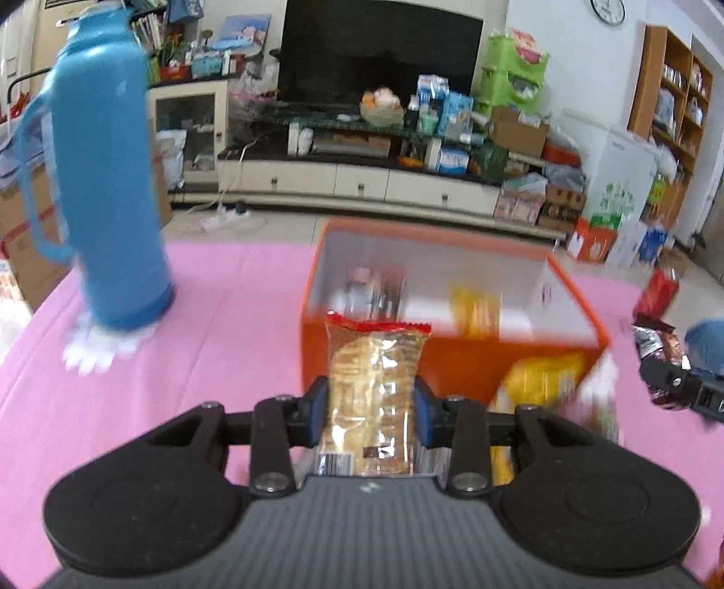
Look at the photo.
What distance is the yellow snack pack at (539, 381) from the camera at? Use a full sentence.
As far as I can tell, the yellow snack pack at (539, 381) is 8.8 inches from the camera.
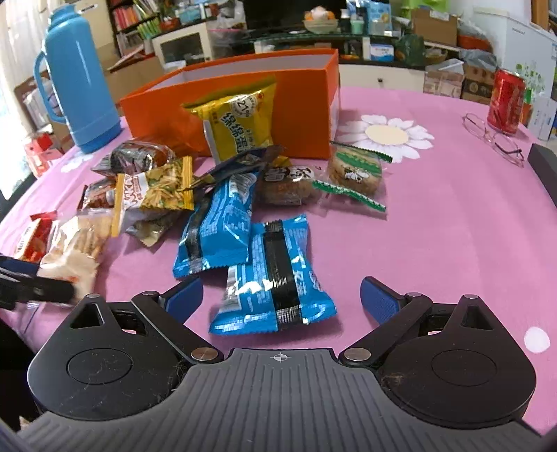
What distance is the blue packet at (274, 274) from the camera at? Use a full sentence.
As far as I can tell, the blue packet at (274, 274) is 5.8 inches from the camera.
